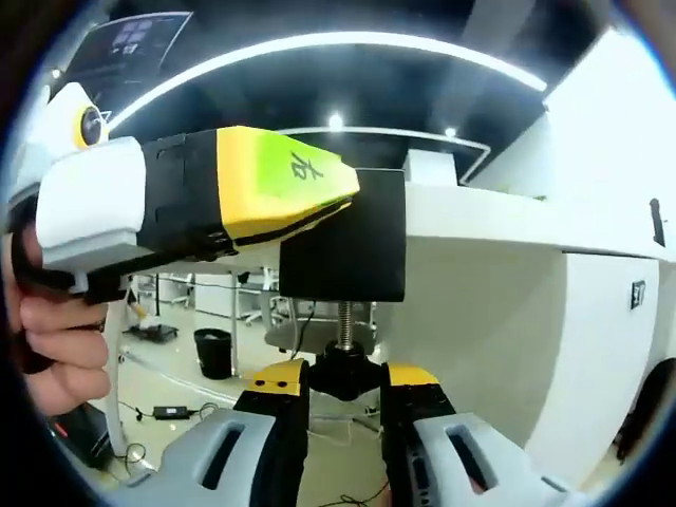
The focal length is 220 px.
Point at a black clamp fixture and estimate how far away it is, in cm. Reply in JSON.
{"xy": [343, 247], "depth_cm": 8.2}
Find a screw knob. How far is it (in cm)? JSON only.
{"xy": [343, 372], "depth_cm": 9.4}
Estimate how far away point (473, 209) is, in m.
0.084
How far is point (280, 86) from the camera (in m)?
2.141
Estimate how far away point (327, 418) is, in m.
0.829
